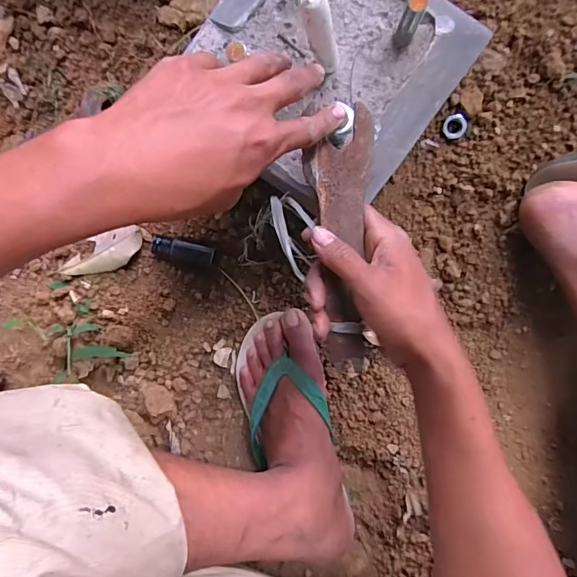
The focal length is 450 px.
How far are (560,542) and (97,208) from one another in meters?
0.576

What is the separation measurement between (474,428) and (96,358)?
42.9 centimetres

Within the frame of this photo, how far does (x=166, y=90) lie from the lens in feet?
0.818

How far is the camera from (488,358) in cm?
50.9

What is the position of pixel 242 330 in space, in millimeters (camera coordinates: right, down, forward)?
(-54, 49, 537)

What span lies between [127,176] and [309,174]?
16.0 cm

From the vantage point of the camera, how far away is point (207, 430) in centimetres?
54.5

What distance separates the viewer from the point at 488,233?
490 millimetres

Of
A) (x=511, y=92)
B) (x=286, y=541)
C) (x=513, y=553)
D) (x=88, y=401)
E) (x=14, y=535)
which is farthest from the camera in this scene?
(x=511, y=92)

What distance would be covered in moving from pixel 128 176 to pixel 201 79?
0.081m

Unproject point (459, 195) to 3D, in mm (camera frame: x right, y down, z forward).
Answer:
(188, -103, 494)

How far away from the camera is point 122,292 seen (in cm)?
55.0

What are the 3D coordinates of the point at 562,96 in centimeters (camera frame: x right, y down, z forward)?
(29.2, -20.4, 47.3)

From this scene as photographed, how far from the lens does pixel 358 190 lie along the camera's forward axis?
13.86 inches

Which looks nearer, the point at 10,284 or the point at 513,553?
the point at 513,553

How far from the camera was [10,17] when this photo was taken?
54.5 cm

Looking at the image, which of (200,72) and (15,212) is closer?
(15,212)

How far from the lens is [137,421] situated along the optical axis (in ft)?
1.757

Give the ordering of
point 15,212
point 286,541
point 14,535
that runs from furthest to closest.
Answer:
point 286,541 → point 14,535 → point 15,212

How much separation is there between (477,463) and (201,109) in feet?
0.959

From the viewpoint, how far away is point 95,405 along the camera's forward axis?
1.132 ft

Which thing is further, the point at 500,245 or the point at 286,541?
the point at 500,245

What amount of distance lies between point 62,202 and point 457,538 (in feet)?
1.079
